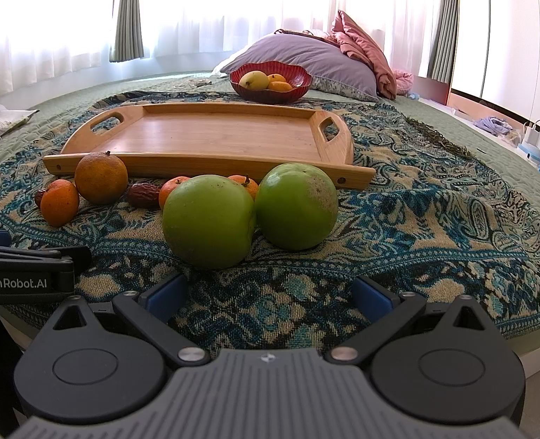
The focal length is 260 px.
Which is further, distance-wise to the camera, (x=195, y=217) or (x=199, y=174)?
(x=199, y=174)

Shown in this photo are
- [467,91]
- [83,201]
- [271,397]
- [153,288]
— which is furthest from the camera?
[467,91]

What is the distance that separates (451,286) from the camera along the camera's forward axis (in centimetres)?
14.1

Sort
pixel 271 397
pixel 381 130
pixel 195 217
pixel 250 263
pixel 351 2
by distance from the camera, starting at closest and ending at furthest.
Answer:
pixel 271 397, pixel 195 217, pixel 250 263, pixel 381 130, pixel 351 2

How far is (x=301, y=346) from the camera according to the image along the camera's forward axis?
0.117m

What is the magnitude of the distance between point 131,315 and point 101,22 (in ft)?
6.676

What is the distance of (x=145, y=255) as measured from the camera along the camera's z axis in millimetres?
158

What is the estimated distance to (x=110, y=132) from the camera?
0.330m

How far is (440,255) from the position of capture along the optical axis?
0.547ft

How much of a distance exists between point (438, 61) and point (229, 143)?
1.857 metres

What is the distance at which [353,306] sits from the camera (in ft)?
0.452

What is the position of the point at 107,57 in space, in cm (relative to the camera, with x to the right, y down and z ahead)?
(-114.8, -113.9, 130.6)

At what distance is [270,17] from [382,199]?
1744 mm

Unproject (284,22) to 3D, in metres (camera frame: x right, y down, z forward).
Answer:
(0.091, -1.286, 1.351)

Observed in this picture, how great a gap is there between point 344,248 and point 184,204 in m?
0.110

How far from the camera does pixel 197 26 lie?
4.579 ft

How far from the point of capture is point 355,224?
7.74 inches

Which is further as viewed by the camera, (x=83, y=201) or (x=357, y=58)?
(x=357, y=58)

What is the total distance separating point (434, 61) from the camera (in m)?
1.314

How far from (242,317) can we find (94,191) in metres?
0.162

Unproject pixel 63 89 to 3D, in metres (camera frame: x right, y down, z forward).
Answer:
(-1.220, -0.763, 1.031)

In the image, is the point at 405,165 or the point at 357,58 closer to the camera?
the point at 405,165

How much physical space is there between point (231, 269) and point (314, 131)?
0.282 metres
